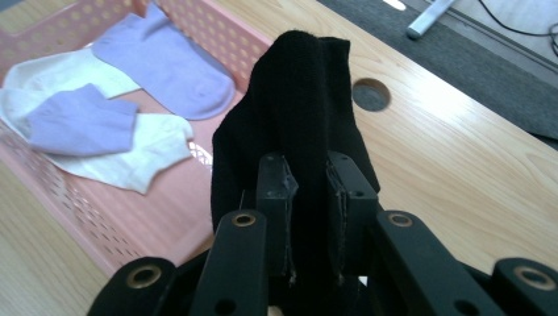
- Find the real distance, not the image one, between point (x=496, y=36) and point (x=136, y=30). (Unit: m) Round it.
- 1.50m
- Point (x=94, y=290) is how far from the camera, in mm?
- 240mm
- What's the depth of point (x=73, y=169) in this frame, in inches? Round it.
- 11in
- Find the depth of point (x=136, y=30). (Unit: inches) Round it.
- 13in
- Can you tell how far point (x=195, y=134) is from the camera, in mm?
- 301mm
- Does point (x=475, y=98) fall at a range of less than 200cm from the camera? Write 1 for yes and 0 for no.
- 1
